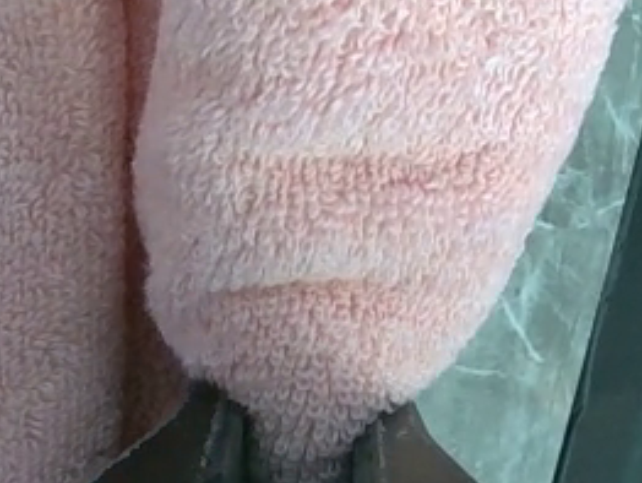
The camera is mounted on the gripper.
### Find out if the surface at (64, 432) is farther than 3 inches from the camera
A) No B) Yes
B)

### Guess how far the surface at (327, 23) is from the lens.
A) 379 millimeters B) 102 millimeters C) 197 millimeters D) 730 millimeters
B)

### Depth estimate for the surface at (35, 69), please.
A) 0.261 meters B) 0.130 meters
B)

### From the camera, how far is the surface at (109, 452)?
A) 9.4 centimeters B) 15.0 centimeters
B)

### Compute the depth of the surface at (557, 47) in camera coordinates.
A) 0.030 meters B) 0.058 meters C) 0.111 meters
C)

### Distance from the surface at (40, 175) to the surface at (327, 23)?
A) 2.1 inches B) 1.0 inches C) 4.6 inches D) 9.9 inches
A)

